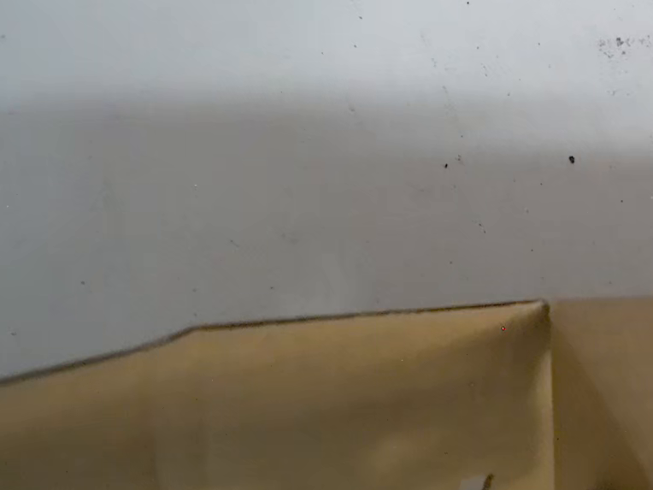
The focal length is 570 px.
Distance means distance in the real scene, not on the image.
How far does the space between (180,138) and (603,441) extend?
213mm

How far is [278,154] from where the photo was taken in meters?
0.269

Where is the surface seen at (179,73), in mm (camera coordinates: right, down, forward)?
(-59, -70, 275)

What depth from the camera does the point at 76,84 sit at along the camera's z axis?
10.46 inches

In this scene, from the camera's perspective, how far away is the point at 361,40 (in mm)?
300

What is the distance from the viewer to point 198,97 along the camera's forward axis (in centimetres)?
27.3

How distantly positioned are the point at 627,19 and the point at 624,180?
12.9cm

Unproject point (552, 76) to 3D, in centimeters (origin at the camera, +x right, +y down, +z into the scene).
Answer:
(13.3, -9.4, 31.8)

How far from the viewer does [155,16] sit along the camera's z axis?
0.283 metres

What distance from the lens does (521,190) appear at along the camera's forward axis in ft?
0.933

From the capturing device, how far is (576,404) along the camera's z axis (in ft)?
0.341

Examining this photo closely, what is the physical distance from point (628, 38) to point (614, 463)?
34.1cm

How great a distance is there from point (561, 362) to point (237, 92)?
0.205 metres

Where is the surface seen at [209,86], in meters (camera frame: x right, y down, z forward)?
(-0.047, -0.065, 0.276)

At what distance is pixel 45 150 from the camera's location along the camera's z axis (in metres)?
0.254

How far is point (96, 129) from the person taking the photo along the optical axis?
260 mm
